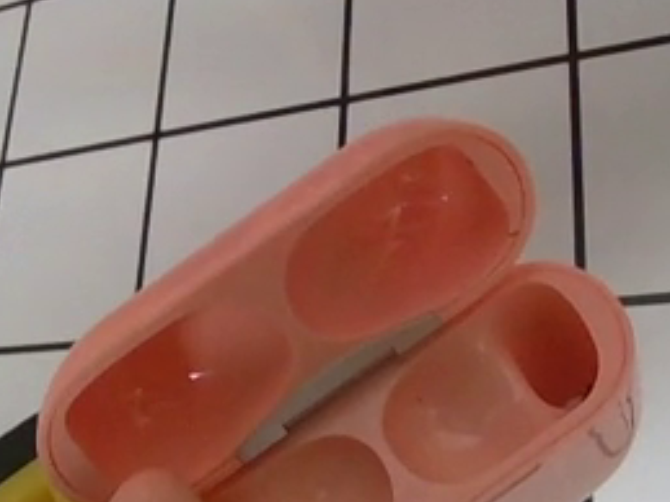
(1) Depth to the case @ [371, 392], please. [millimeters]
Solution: It's roughly 114 mm from the lens.
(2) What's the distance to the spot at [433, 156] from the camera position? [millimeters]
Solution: That's 107 mm.
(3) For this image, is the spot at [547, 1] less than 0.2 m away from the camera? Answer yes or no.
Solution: no
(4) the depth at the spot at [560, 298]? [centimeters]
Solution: The spot at [560, 298] sits about 11.3 cm away.
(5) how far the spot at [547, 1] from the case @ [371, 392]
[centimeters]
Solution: It's about 32.9 cm.
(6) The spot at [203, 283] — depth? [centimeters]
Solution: It's about 10.5 cm away.
